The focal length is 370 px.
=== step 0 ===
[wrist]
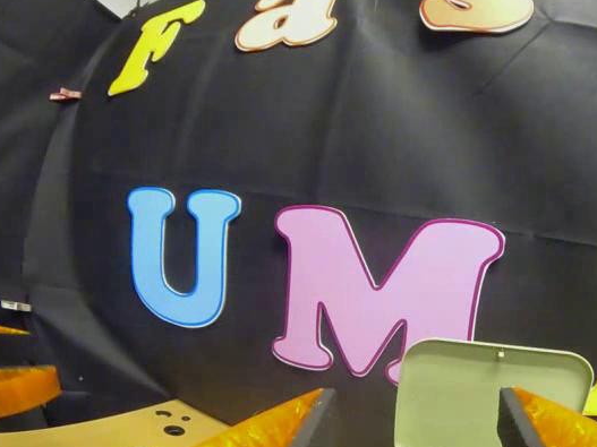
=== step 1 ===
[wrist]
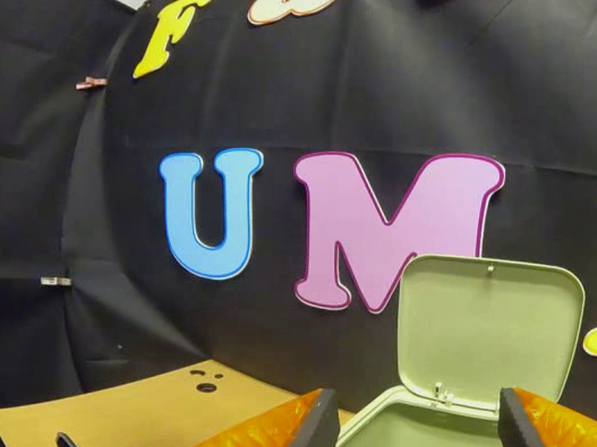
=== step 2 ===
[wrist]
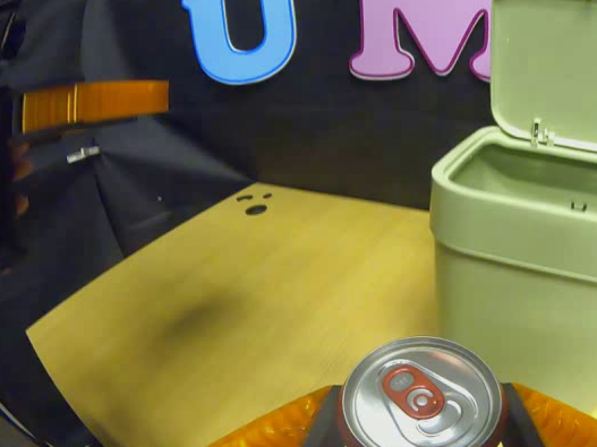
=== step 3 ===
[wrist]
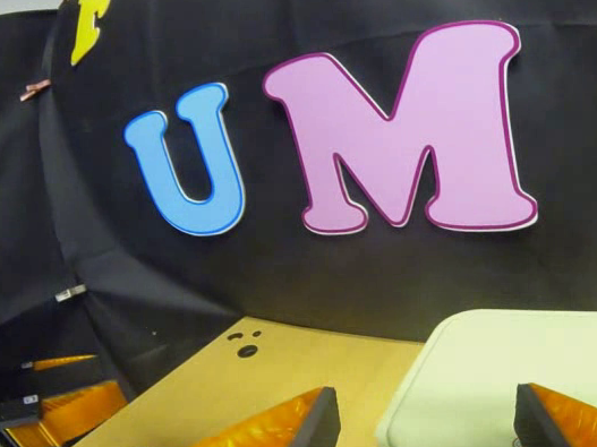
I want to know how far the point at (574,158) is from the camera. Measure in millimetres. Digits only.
318
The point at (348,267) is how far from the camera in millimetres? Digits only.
602
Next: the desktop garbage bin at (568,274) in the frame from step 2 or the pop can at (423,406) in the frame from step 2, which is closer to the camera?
pop can
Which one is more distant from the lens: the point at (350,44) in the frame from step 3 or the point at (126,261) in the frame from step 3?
point at (126,261) in the frame from step 3
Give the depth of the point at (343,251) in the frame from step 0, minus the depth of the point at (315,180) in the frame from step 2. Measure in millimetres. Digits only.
-304
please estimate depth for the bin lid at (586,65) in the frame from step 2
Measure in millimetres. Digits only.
226
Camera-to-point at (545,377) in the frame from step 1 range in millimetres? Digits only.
264
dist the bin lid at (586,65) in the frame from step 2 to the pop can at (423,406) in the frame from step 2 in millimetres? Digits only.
345
